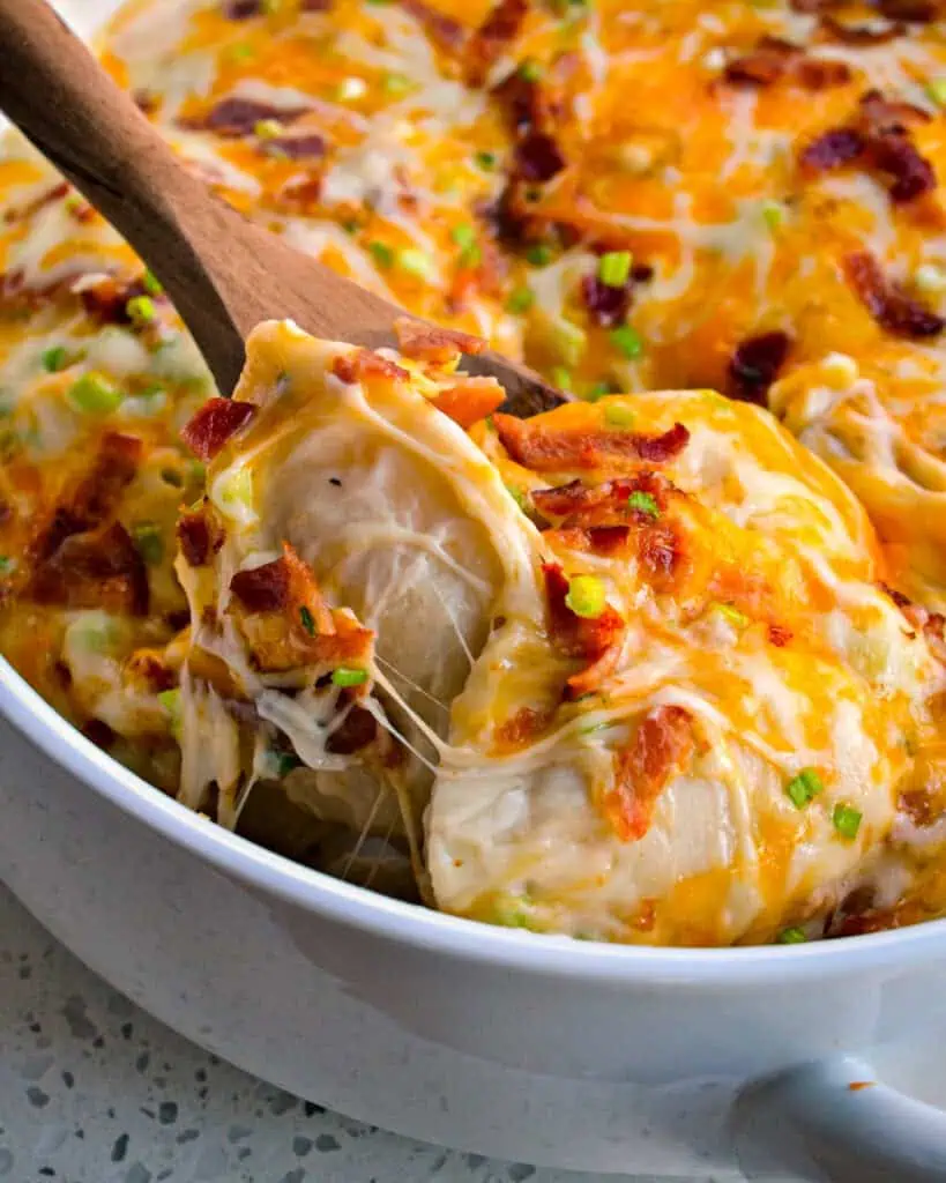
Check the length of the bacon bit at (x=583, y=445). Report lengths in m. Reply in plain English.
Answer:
The estimate for the length of the bacon bit at (x=583, y=445) is 0.027 m.
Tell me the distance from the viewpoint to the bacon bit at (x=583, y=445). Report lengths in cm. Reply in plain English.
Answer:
The bacon bit at (x=583, y=445) sits 32.5 cm from the camera.
